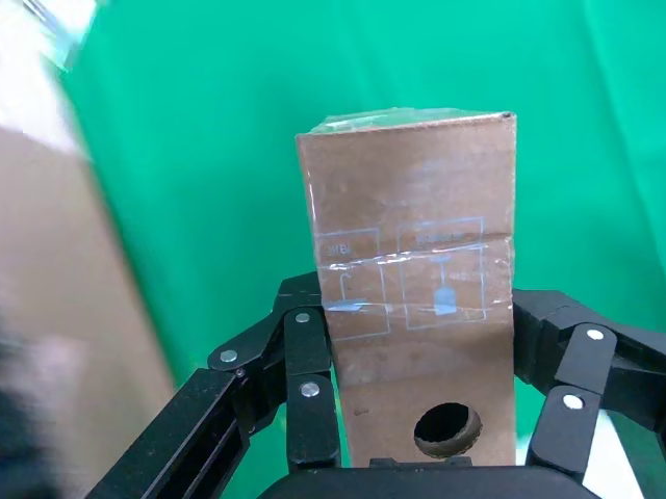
**Question:** So how far away from us is the spot at (185, 160) in this picture?
**Answer:** Approx. 46.5 centimetres

**Question:** Distance from the spot at (106, 42) to the spot at (290, 85)?
**Answer:** Approx. 17.8 centimetres

**Question:** Estimate the camera's range to the spot at (498, 62).
**Answer:** Approx. 48.9 centimetres

